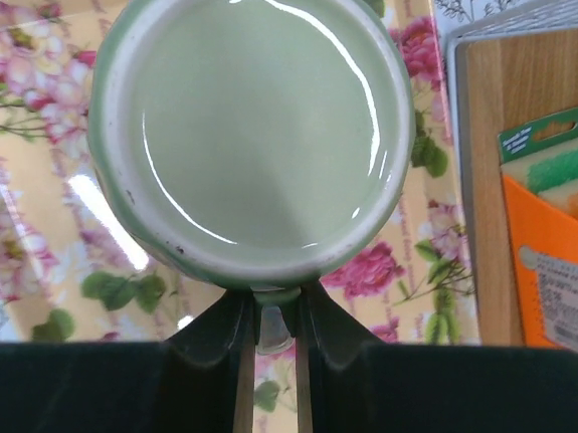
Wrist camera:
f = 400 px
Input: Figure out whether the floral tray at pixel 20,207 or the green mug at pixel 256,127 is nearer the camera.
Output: The green mug is in front.
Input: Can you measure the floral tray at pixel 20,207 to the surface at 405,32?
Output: roughly 19.2 centimetres
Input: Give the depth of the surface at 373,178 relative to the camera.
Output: It's about 9.9 centimetres away.
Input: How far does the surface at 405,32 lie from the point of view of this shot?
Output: About 19.1 centimetres.
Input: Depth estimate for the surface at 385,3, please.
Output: Maybe 18.8 centimetres.
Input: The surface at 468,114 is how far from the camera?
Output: Its depth is about 19.8 centimetres.
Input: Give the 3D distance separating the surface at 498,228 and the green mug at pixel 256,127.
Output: 17.3 centimetres or so.
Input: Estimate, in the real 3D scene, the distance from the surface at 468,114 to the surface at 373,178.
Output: Roughly 12.7 centimetres.
